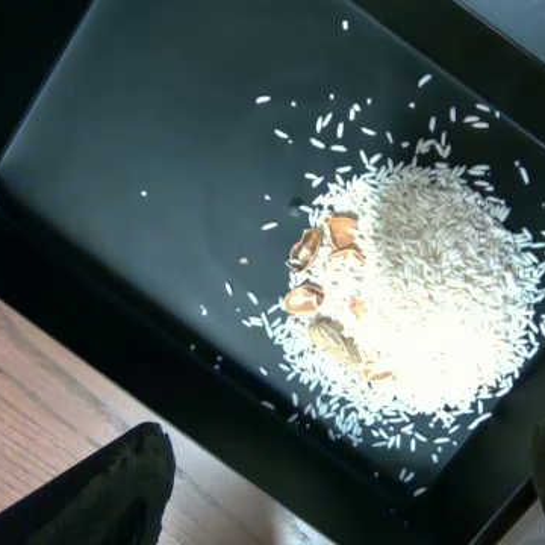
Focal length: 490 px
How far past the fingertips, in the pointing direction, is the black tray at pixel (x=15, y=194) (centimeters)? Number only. 14.7
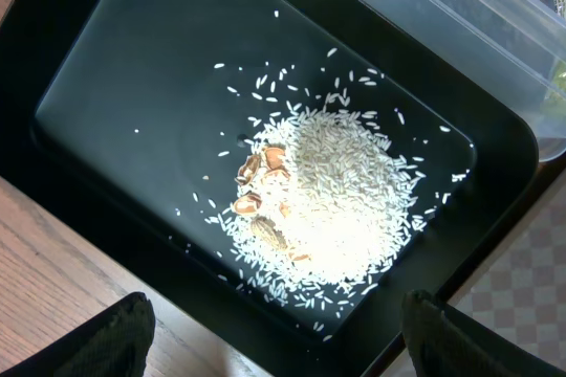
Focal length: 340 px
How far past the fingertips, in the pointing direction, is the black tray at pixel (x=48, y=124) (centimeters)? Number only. 15.0
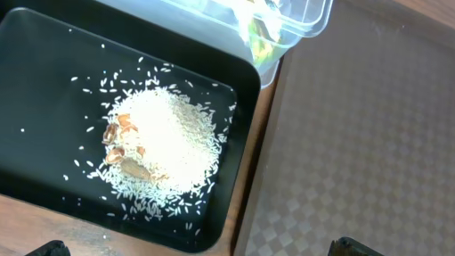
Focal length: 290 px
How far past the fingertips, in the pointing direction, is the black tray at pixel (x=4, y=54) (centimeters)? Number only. 21.7
